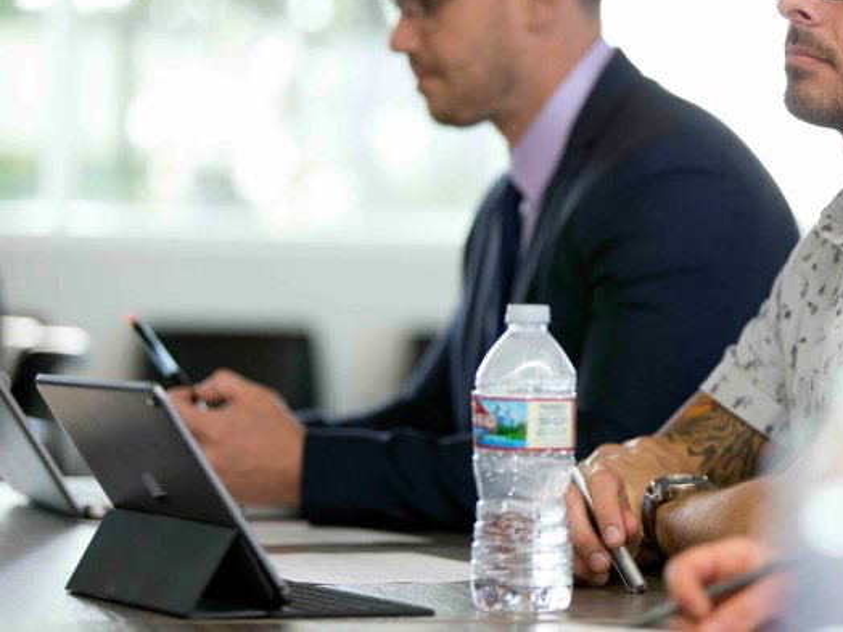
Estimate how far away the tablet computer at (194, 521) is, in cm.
295.9
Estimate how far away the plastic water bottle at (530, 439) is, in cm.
309.1
